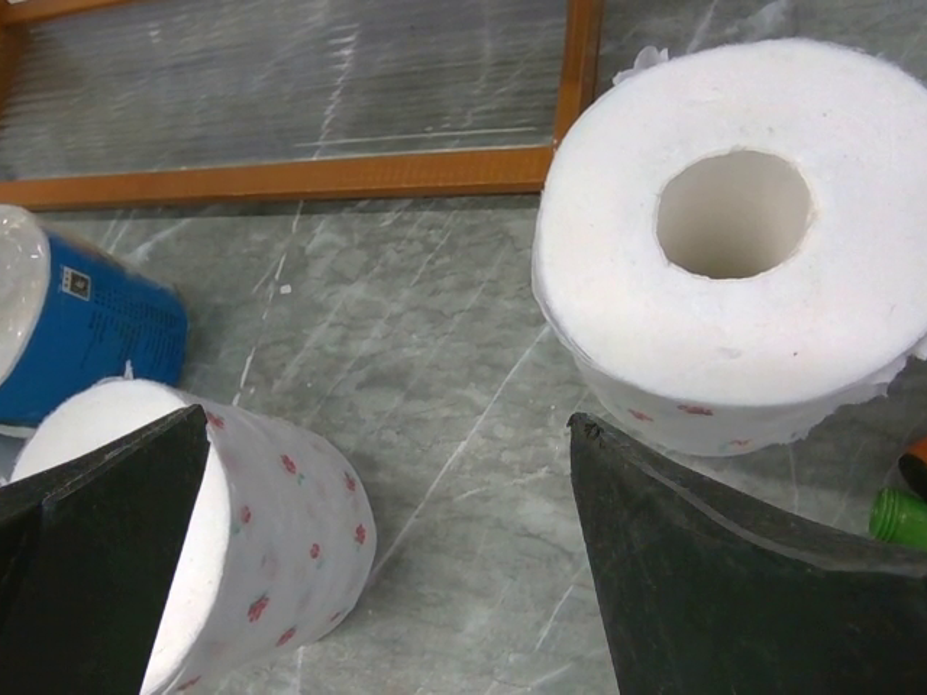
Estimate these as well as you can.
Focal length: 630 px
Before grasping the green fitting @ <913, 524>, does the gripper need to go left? Nope
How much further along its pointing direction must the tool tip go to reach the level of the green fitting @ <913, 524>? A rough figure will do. 1 centimeter
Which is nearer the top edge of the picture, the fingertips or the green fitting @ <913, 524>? The fingertips
